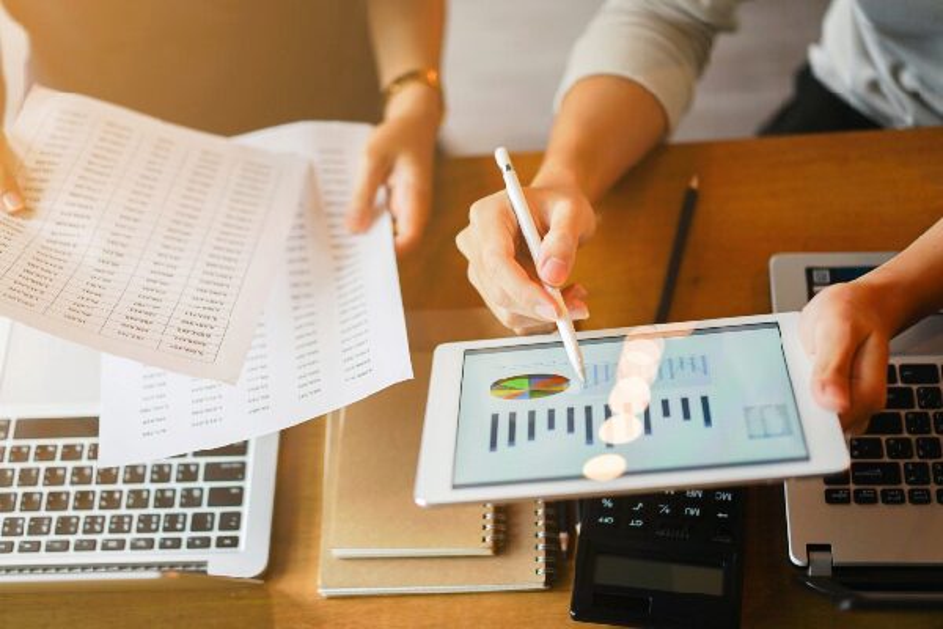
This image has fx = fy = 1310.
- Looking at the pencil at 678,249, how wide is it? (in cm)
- 0.8 cm
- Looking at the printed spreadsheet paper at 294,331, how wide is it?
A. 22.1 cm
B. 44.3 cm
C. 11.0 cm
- A
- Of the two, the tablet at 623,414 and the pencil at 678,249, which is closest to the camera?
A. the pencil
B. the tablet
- B
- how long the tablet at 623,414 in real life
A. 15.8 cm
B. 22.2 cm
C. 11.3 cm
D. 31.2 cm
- B
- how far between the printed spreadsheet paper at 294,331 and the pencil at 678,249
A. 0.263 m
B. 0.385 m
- A
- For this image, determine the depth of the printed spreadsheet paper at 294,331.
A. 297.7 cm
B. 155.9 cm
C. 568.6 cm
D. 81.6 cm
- D
